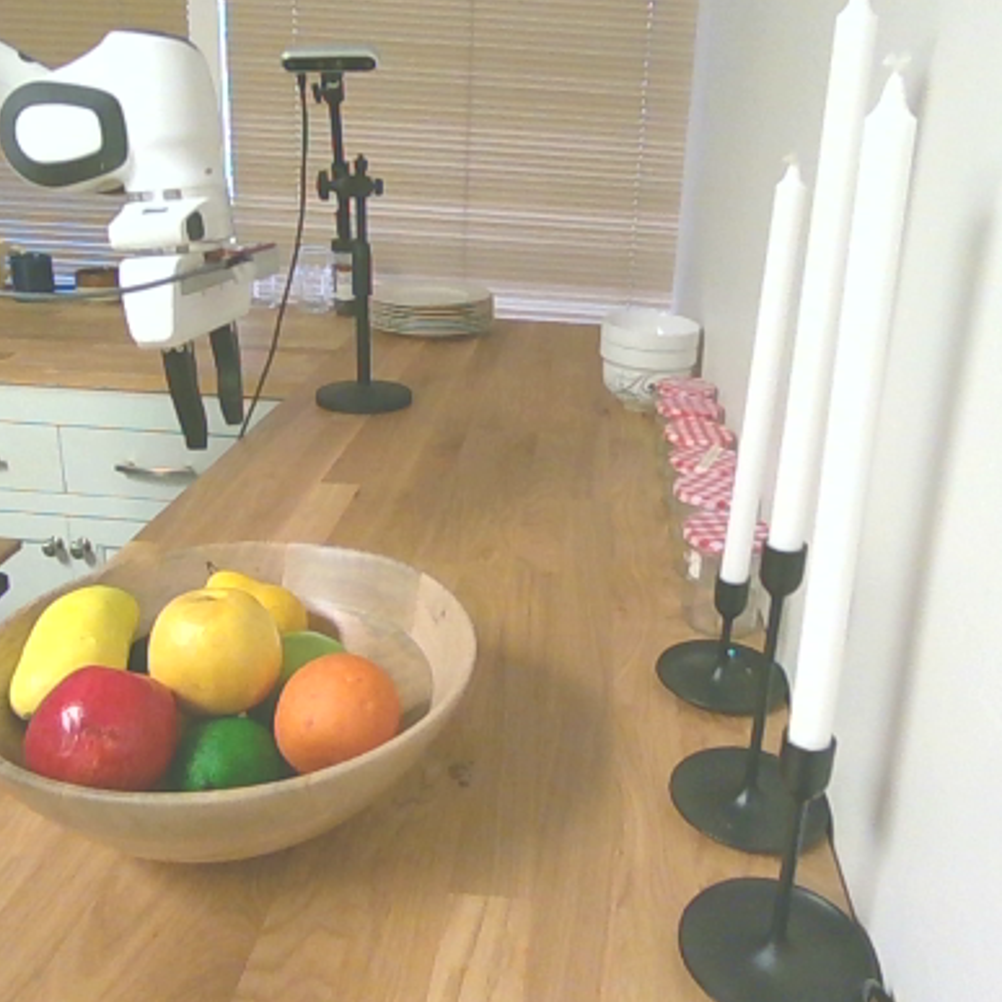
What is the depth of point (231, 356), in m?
0.956
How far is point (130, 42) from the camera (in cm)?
81.3
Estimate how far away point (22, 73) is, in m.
0.914
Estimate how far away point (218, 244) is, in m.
0.882
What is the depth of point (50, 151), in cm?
81.5
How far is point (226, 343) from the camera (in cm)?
95.3
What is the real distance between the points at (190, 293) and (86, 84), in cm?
18.4
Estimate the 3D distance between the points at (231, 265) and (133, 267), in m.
0.152
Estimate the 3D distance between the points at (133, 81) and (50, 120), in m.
0.073
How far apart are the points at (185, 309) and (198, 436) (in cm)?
11.7
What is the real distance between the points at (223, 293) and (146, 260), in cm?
11.9
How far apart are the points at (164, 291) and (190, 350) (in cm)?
7.0
